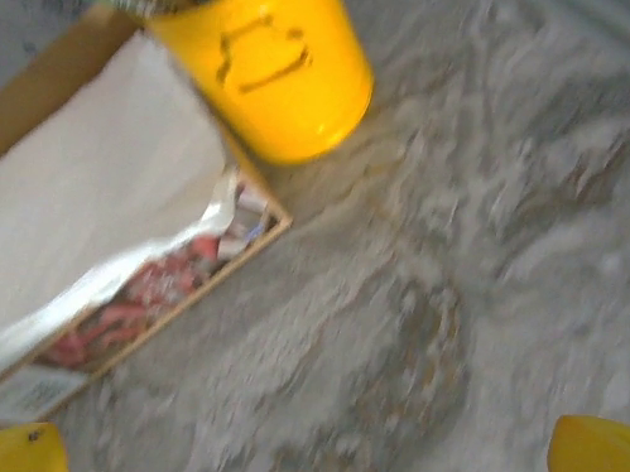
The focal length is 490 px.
- lens-to-surface at (299, 449) distance (millimeters): 227
- nearer item, the surface at (73, 449) vs the surface at (556, 172): surface at (556, 172)
- depth reading for the surface at (323, 326) (millimeters): 249
- distance the surface at (556, 172) to the surface at (299, 449) (millimeters): 179
- closer to viewer the surface at (496, 264) vs the surface at (373, 140): surface at (496, 264)
- distance from camera to the surface at (349, 295) (millimeters): 251
